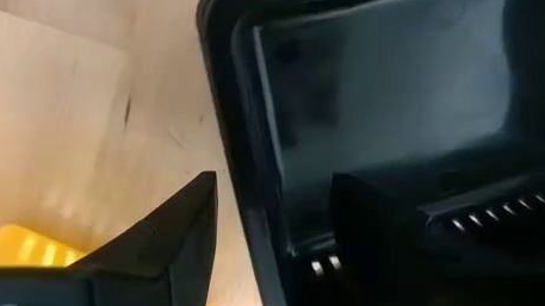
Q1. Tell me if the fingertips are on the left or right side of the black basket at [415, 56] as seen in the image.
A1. left

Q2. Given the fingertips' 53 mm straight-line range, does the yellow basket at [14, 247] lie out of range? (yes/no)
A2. yes

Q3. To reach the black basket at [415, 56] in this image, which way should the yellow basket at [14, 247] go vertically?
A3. up

